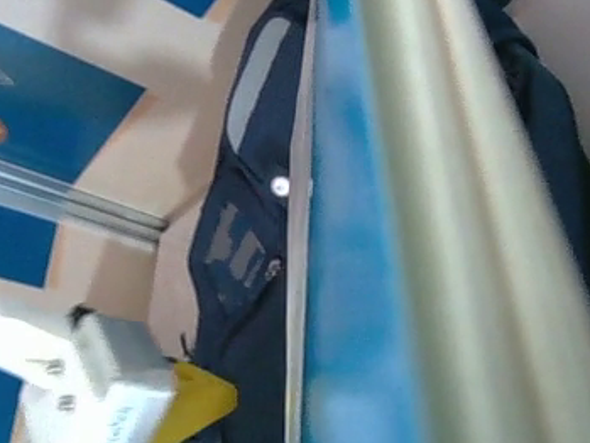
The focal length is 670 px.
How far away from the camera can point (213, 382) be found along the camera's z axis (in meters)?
0.344

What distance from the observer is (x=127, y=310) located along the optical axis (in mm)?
922

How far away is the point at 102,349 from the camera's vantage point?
0.728 ft

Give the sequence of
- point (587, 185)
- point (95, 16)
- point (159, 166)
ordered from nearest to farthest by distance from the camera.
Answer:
point (587, 185) < point (95, 16) < point (159, 166)

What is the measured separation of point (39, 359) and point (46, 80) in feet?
1.855

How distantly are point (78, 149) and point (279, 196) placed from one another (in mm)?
431

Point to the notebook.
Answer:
(372,371)

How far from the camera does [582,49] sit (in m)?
0.404

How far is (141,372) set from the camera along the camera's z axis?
8.66 inches

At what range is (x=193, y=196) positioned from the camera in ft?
2.975

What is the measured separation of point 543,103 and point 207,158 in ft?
1.859

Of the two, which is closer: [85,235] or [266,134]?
[266,134]

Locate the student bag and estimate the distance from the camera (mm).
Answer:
(264, 235), 526 mm

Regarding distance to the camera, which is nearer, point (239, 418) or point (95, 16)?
point (239, 418)

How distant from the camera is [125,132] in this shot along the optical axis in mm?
802

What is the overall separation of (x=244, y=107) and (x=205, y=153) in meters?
0.301

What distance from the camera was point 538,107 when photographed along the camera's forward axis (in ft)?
1.047

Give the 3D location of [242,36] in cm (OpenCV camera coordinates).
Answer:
(-5.1, -17.9, 65.8)

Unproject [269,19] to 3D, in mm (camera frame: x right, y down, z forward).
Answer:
(-19, -151, 508)
